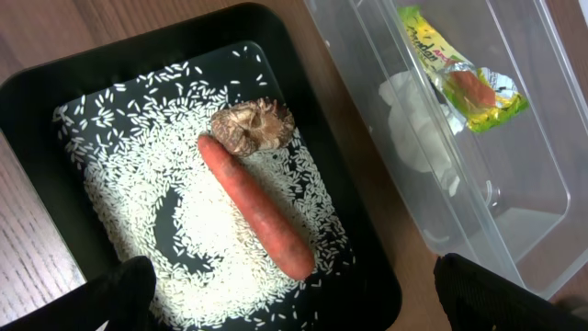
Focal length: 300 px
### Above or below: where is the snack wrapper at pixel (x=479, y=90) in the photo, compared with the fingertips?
above

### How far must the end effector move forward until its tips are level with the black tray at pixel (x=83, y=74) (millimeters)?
roughly 131 mm

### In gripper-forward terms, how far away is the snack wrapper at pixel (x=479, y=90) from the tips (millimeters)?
roughly 163 mm

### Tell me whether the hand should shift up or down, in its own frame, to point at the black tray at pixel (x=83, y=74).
up

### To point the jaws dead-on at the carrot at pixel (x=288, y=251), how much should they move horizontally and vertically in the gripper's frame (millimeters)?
5 mm to the left; 83 mm down

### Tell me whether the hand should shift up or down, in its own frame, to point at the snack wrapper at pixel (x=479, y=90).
up

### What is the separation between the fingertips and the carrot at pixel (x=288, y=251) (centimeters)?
roughly 13.2 cm

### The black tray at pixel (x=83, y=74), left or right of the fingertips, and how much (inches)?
5.5 in to the left

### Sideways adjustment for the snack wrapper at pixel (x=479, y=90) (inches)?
5.6 in to the right

